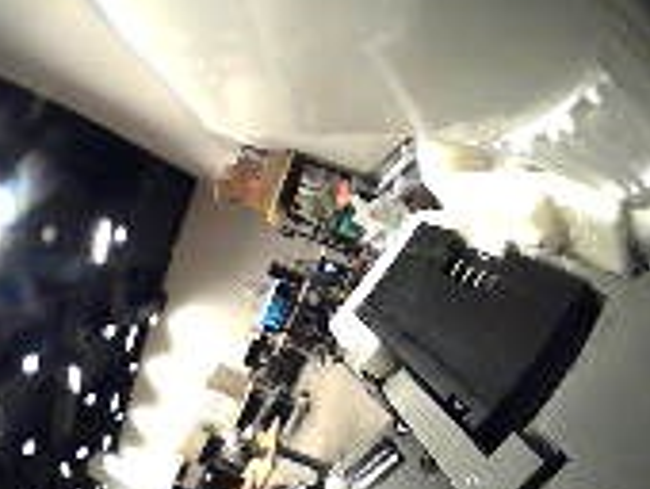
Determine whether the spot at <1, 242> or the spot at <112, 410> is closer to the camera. spot at <1, 242>
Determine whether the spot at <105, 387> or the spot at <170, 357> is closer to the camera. spot at <105, 387>
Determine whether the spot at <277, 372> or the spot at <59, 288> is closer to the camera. spot at <59, 288>
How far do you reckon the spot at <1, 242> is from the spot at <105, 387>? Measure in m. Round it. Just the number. 3.5
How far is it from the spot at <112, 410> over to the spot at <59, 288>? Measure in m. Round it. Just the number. 3.3
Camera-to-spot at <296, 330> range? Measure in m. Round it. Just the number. 4.5
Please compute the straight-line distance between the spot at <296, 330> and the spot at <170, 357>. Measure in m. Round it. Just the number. 2.6
